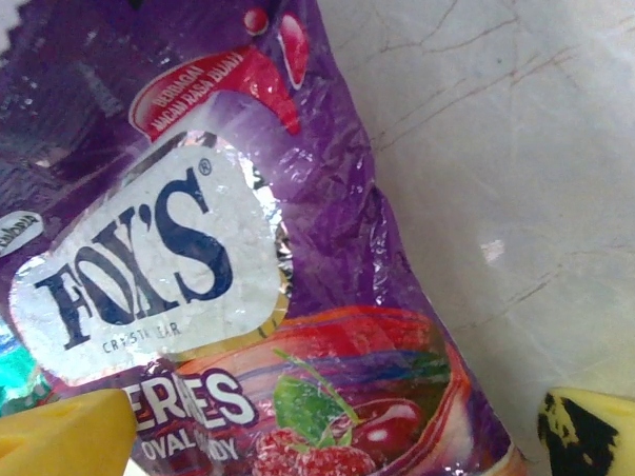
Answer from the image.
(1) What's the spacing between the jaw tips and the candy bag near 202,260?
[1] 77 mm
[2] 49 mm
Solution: 2
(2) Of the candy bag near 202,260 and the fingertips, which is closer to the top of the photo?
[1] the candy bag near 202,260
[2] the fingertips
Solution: 1
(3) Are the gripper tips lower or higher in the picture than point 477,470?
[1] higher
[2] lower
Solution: 1
